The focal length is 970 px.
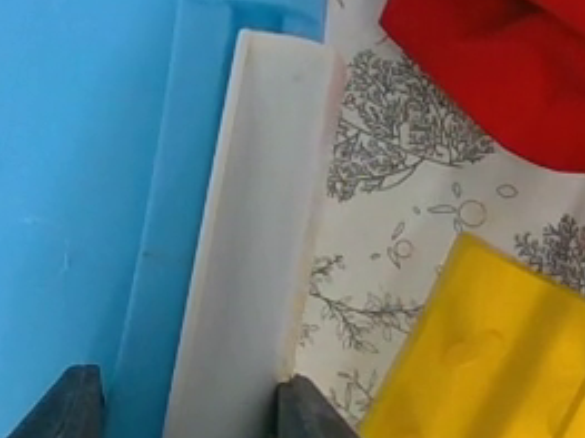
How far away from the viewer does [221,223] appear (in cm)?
14.5

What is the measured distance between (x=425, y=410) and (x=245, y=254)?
0.594ft

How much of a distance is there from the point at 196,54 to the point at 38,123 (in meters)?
0.028

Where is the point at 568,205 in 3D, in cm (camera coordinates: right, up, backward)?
(9.1, 0.4, -33.2)

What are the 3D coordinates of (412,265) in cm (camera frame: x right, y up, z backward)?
(3.9, -1.6, -33.0)

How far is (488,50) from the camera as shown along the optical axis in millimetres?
311

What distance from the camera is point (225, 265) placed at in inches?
5.67

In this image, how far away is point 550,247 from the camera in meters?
0.329

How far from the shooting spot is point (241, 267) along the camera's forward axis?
5.68 inches

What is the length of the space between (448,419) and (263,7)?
19.0 centimetres

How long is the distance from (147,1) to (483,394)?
0.195 meters

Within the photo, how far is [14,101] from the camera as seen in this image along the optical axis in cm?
15.5

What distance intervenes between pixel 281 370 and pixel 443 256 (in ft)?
0.632

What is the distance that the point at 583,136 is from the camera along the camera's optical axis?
0.317 m

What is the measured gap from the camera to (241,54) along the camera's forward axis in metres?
0.147

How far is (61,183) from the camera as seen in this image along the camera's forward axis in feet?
0.500

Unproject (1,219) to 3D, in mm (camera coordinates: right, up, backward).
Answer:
(-47, 0, -152)
